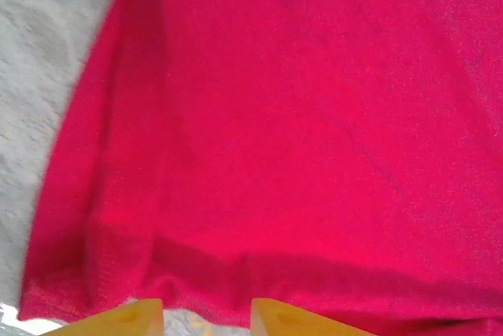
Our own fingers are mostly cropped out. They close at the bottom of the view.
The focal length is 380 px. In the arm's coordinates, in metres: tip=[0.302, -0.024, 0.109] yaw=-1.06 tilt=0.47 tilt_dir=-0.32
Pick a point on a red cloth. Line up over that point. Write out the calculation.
Red cloth: at (283, 128)
Where the gripper would land: (139, 226)
Offset right in the picture: about 0.079 m
Offset up in the picture: about 0.045 m
Picture right, in the arm's axes = (cos(yaw), sin(yaw)) = (cos(-1.06), sin(-1.06)) = (0.489, -0.872)
Picture up, in the arm's axes = (-sin(yaw), cos(yaw)) = (0.872, 0.489)
Move = offset right * picture right + offset up * picture up = 0.079 * (0.489, -0.872) + 0.045 * (0.872, 0.489) = (0.078, -0.047) m
Target = tip + move = (0.302, -0.024) + (0.078, -0.047) = (0.380, -0.071) m
Distance to move = sqrt(0.078^2 + (-0.047)^2) = 0.091 m
Lined up before moving (within 0.02 m)? 0.091 >= 0.02, so no
